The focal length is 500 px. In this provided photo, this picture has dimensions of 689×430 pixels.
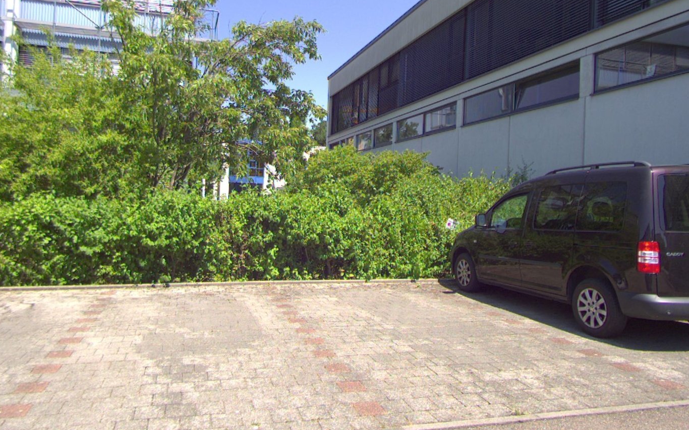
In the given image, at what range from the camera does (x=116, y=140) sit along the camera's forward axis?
831 centimetres

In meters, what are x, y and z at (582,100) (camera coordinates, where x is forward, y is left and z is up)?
(12.23, -5.66, 2.64)

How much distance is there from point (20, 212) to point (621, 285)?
25.8 feet

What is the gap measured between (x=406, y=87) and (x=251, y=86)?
11942 mm

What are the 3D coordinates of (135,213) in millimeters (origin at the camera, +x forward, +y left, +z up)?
(7346, 3189, 15)

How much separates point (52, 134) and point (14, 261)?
2.05 metres

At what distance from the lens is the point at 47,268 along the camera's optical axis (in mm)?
7402

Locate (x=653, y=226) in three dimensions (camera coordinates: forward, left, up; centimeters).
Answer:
(511, -300, -10)

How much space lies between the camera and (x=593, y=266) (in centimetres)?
598

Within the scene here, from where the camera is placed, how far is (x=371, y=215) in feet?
30.2

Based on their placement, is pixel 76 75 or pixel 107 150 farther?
pixel 107 150

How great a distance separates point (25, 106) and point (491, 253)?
761cm

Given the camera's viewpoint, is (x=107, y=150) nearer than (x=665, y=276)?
No

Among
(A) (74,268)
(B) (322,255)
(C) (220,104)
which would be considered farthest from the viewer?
(C) (220,104)

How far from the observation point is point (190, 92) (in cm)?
832

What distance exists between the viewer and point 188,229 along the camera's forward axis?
7.73m

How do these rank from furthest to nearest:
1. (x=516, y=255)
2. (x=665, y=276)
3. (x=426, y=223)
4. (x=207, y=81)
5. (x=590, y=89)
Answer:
(x=590, y=89) → (x=426, y=223) → (x=207, y=81) → (x=516, y=255) → (x=665, y=276)

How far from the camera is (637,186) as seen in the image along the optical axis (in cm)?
524

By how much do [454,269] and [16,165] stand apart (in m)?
8.08

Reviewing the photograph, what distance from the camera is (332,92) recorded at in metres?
33.4

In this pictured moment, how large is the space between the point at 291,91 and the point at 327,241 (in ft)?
15.8

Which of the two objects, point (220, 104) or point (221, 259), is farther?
point (220, 104)

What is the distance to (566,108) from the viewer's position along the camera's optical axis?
12.7m
